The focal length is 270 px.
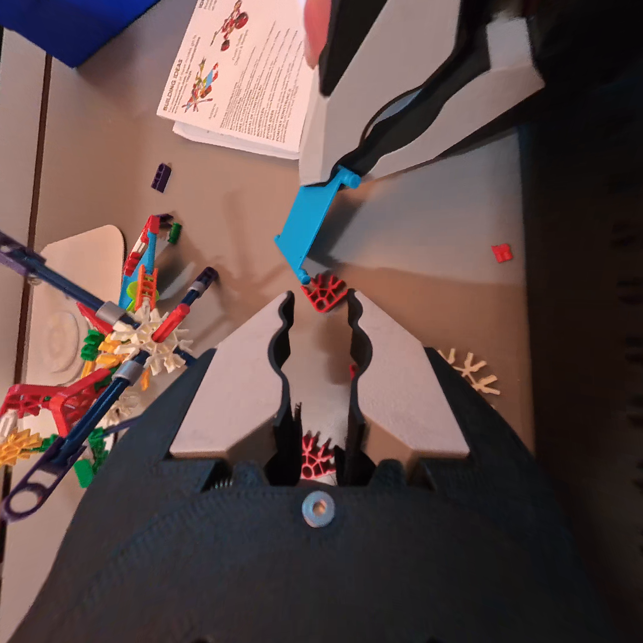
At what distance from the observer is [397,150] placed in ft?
0.38

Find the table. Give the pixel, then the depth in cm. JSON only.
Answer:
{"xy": [435, 216], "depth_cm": 14.6}

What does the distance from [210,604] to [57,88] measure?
55.6 cm

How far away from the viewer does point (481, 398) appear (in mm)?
75

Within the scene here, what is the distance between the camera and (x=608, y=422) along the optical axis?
9.8cm

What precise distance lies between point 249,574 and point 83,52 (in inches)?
20.01

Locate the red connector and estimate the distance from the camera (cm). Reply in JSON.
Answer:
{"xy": [325, 294], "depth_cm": 16.7}

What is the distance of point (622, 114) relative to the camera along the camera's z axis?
10.3 cm

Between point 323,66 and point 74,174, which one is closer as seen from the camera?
point 323,66

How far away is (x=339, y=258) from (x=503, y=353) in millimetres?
101

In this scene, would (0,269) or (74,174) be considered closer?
(74,174)

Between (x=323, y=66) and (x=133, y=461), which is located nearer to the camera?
(x=133, y=461)

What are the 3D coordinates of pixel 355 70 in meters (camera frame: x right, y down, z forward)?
(0.010, -0.076, 0.082)

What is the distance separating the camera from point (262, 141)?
7.16 inches

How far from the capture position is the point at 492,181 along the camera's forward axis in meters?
0.14

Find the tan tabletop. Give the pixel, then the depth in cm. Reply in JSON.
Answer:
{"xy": [104, 174], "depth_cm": 28.4}

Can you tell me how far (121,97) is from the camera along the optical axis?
0.28 metres

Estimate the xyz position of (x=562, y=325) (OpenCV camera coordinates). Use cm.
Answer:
(9.8, 0.1, 10.9)

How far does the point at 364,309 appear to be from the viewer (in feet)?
0.38

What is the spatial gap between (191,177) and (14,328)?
0.33 m
